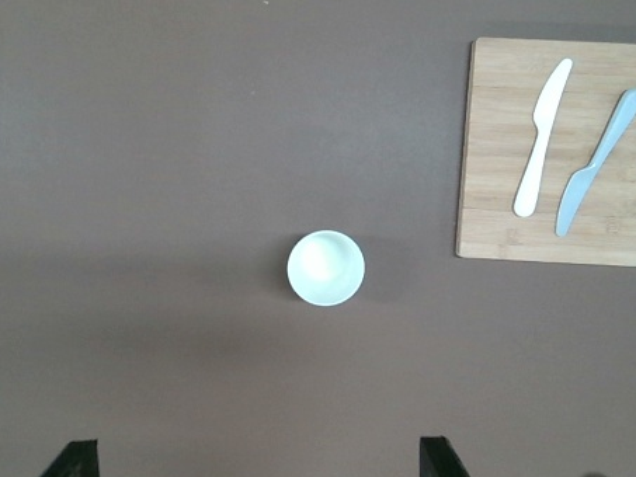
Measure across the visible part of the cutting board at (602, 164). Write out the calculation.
Real span: about 24.0 cm
Opposite edges: (598, 263), (608, 44)
Span in pixels = sqrt((608 - 598)^2 + (263 - 44)^2) = 219 px
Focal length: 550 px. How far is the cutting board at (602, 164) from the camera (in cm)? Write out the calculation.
Distance from the camera = focal length * real span / span in pixels = 550 * 24.0 / 219 = 60.3 cm
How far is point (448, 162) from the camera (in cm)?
61.0
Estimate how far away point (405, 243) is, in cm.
62.1
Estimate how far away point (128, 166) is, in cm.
62.0
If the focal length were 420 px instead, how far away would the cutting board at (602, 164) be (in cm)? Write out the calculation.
Distance from the camera = focal length * real span / span in pixels = 420 * 24.0 / 219 = 46.0 cm
